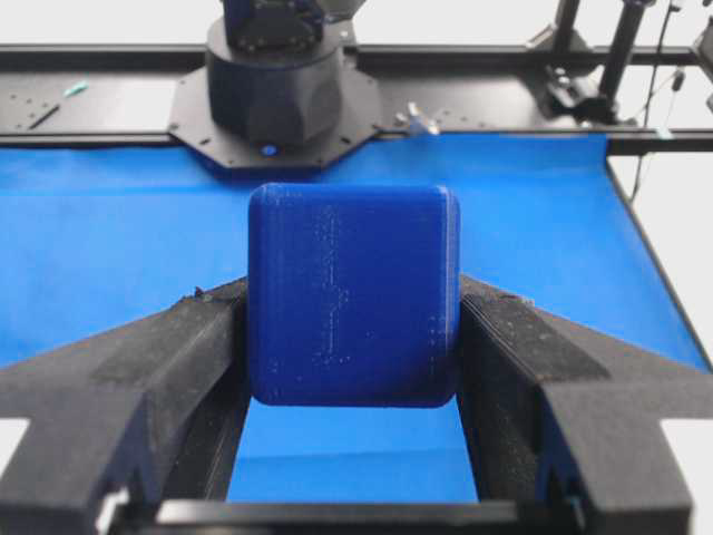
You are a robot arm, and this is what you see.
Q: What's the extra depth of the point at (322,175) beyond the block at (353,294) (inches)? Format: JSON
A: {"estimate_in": 20}
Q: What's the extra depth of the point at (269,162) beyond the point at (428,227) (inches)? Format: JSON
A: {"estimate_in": 20}
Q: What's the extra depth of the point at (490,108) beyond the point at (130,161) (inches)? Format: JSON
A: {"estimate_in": 4}
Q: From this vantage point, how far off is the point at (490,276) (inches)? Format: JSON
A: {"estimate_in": 23}
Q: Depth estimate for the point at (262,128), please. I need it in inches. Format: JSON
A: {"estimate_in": 25}
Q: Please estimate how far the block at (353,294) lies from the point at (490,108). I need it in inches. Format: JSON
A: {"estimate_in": 26}
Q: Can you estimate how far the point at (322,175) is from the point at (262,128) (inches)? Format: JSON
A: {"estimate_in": 3}
